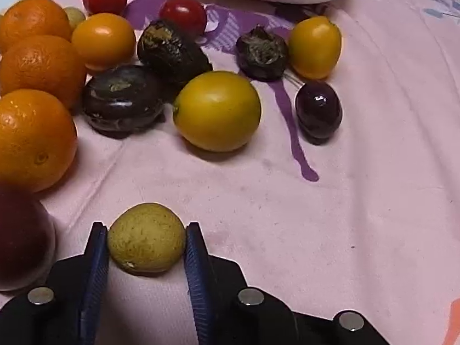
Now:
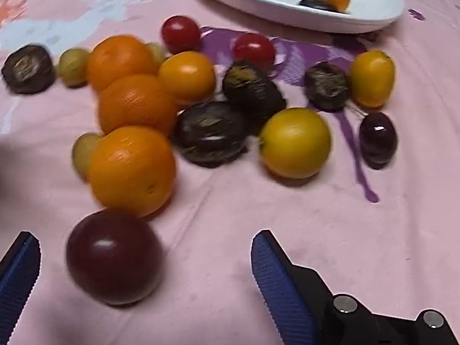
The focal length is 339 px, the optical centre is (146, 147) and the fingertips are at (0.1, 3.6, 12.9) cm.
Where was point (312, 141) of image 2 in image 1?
[235, 108]
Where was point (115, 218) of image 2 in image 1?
out of view
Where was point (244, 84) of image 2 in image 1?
[159, 45]
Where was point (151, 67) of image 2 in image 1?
[65, 31]
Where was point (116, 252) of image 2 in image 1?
out of view
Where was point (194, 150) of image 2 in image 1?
[99, 117]
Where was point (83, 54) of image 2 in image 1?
out of view
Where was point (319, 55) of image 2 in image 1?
[256, 22]
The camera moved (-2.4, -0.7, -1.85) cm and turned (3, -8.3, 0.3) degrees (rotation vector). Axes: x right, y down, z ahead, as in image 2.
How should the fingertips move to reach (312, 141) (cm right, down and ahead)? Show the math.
Match in image 1: (235, 108)
Lens distortion: too large to triangulate
Depth by eye ≈ 15.2 cm
Right of the camera ≈ 8.1 cm
Down from the camera ≈ -0.3 cm
From the fingertips = (right, down, depth) − fingertips = (8.1, -0.3, 15.2) − (0.1, 3.6, 12.9) = (8.0, -3.9, 2.3) cm
Between the fingers? no
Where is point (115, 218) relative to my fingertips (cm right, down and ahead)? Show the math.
Match in image 1: out of view, so can't triangulate
Depth by eye ≈ 12.9 cm
Right of the camera = (x − centre x) × depth ÷ focal length = (115 − 146) × 12.9 ÷ 339 = -1.2 cm
Down from the camera = (y − centre y) × depth ÷ focal length = (218 − 147) × 12.9 ÷ 339 = 2.7 cm
From the fingertips = (right, down, depth) − fingertips = (-1.2, 2.7, 12.9) − (0.1, 3.6, 12.9) = (-1.3, -0.9, 0.0) cm
Between the fingers? yes
